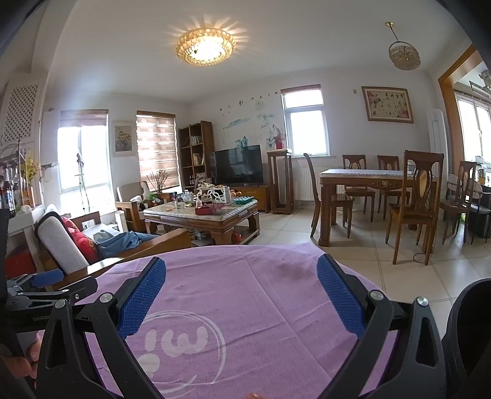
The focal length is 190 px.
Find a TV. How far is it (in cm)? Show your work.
Position in the image: (239, 165)
Opposite edges: (235, 147), (238, 184)
Apparent size = sqrt((238 - 235)**2 + (184 - 147)**2) = 37 px
Actual size ~ 74.7 cm
Depth = focal length * actual size / apparent size = 190 * 74.7 / 37 = 383.6 cm
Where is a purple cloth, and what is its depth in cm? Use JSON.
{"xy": [239, 320], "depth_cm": 22.4}
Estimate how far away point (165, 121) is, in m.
3.883
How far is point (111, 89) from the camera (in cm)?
246.8
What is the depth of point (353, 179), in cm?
156.7
